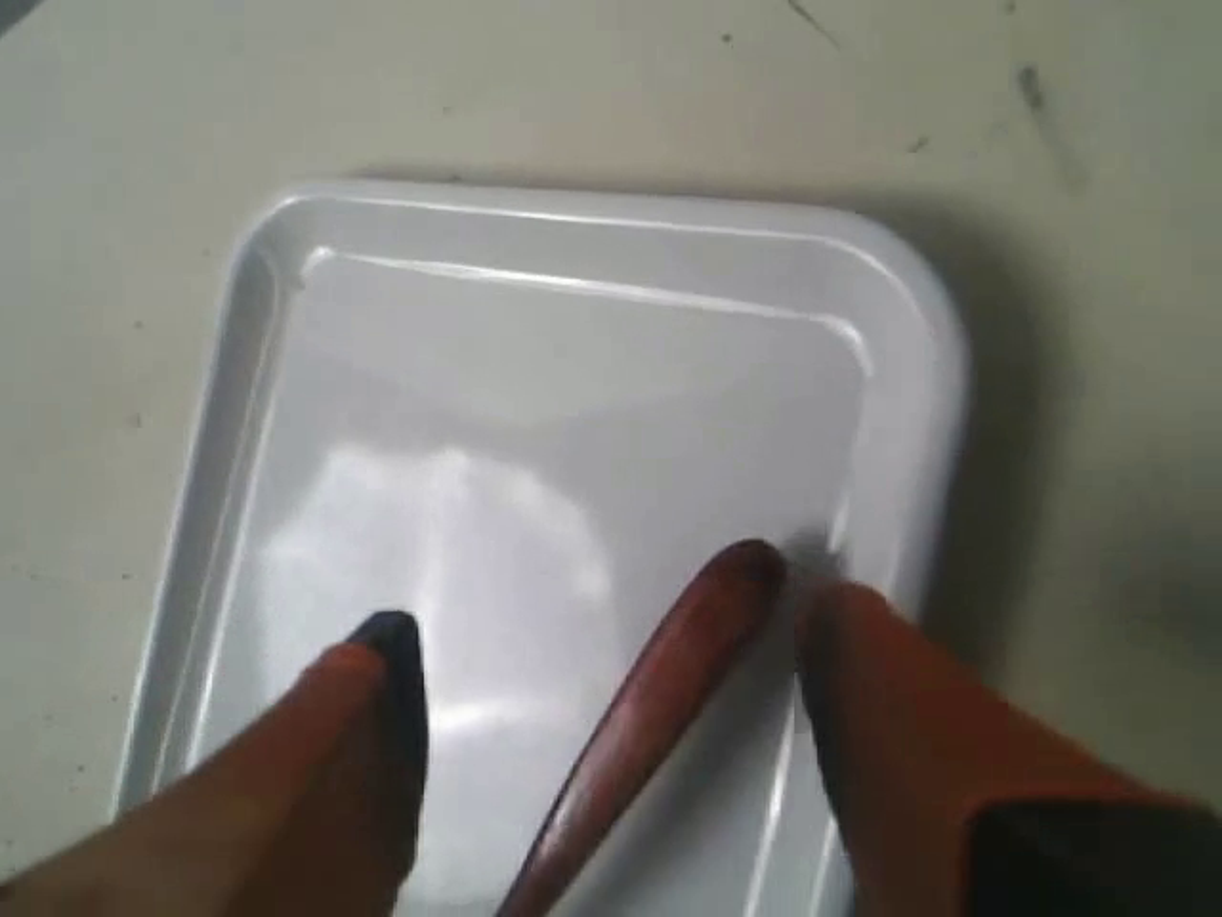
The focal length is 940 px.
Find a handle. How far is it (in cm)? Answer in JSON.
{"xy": [657, 717], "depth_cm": 15.7}
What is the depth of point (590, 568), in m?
0.184
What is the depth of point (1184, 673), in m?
0.129
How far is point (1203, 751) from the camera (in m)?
0.127
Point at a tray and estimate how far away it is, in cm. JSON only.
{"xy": [535, 383], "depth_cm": 19.5}
